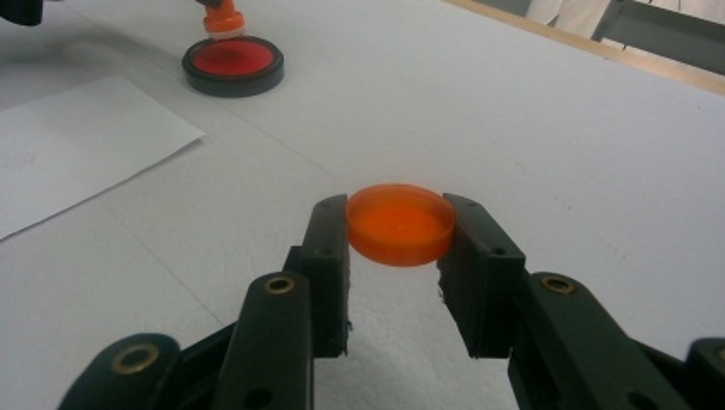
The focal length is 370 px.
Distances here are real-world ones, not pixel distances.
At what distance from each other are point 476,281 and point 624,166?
8.47 inches

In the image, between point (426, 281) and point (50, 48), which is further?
point (50, 48)

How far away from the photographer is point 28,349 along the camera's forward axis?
0.426 ft

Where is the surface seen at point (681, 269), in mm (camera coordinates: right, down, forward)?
(155, 31, 179)

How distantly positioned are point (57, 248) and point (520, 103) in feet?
0.949

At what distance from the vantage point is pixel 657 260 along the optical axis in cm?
18.2

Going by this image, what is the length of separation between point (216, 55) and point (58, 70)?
0.105 m

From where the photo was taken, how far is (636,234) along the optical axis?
7.59 inches

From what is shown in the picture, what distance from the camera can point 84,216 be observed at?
17.1 centimetres

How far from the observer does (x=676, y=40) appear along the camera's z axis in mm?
1232

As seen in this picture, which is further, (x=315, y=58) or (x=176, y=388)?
(x=315, y=58)

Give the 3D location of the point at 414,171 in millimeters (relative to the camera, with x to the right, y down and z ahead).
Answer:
(30, -19, 212)

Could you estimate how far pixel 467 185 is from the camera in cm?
20.8

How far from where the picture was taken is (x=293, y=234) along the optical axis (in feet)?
0.569

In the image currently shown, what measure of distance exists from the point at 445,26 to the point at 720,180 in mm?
250

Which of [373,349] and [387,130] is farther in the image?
[387,130]

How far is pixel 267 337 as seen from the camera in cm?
5.4
